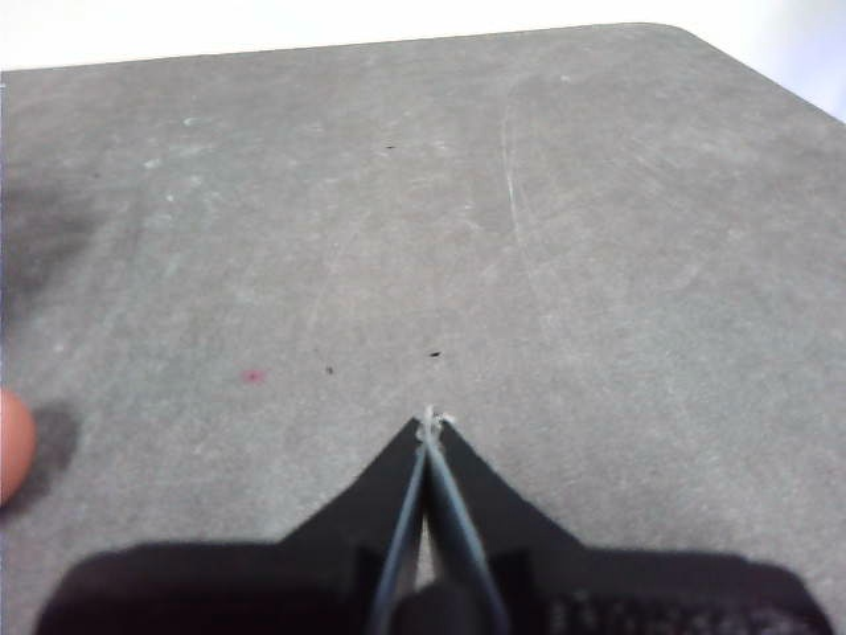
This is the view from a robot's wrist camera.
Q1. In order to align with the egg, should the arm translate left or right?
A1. left

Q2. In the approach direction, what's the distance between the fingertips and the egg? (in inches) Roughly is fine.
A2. approximately 4 inches

